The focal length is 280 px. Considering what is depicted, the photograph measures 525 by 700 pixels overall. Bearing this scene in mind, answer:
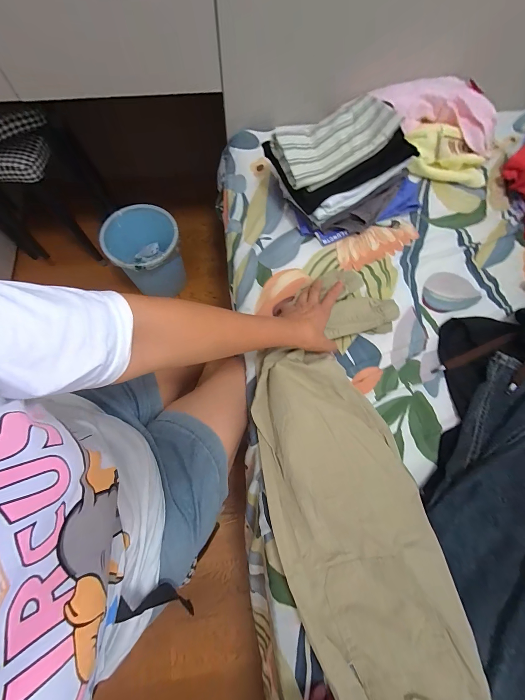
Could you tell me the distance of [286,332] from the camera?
1.334 ft

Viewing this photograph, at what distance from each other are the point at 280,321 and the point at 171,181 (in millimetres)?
1093

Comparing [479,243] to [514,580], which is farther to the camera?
[479,243]

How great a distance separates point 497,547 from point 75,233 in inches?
56.36

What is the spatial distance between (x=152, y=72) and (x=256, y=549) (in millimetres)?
990

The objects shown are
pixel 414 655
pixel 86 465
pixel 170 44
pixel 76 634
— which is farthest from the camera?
pixel 170 44

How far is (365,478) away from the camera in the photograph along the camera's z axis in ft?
1.391

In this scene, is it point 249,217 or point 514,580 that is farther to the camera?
point 249,217

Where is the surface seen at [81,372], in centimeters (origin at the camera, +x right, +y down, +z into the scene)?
(-14.9, 1.8, 23.4)

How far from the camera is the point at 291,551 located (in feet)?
1.421

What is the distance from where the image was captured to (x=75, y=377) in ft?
0.761

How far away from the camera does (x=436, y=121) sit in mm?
637

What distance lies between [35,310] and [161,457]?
1.015 feet

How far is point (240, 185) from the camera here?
0.679 metres

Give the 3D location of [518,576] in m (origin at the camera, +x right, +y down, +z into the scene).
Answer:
(0.338, 0.299, 0.376)

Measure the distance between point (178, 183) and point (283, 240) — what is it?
2.735 ft

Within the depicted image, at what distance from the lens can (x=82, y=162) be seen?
89.9 cm

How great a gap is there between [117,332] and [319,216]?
17.91 inches

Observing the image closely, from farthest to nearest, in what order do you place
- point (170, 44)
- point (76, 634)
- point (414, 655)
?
point (170, 44)
point (414, 655)
point (76, 634)

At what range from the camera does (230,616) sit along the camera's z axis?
0.820 meters

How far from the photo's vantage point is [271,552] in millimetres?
452

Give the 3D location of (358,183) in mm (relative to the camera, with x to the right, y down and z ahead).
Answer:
(186, -322, 550)

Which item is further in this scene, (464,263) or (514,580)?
(464,263)
